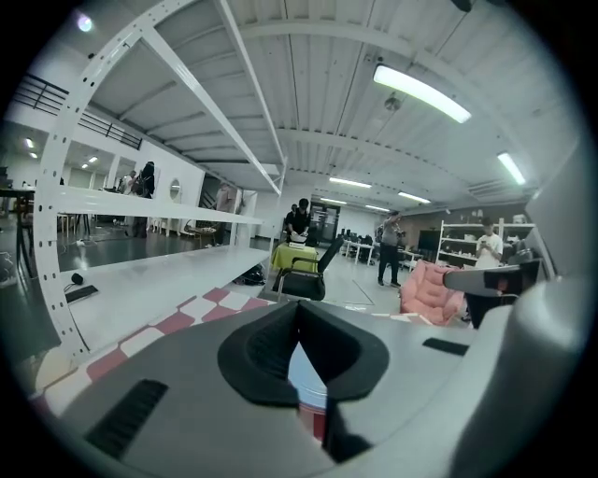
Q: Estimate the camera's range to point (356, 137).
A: around 227.0 centimetres
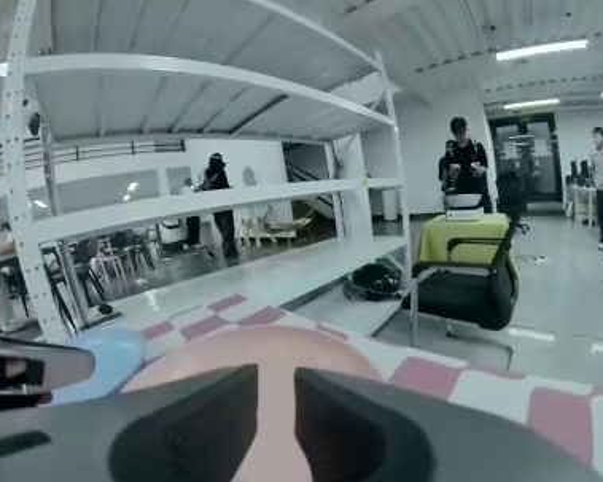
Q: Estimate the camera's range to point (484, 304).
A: around 84.7 centimetres
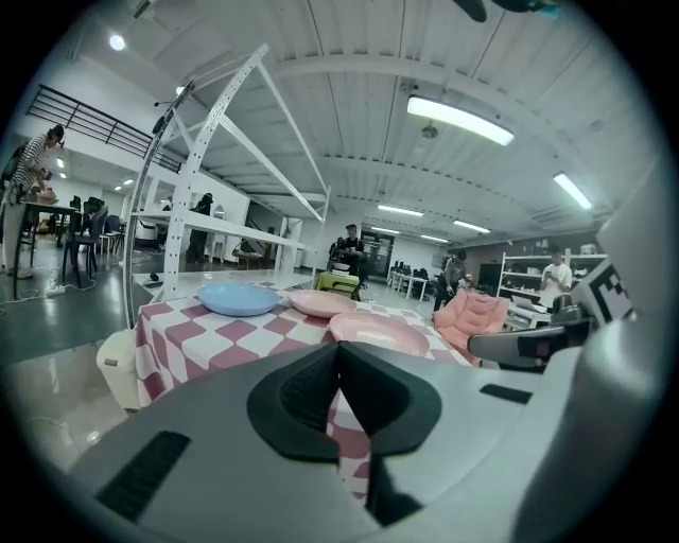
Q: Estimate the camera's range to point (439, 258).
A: around 516.7 centimetres
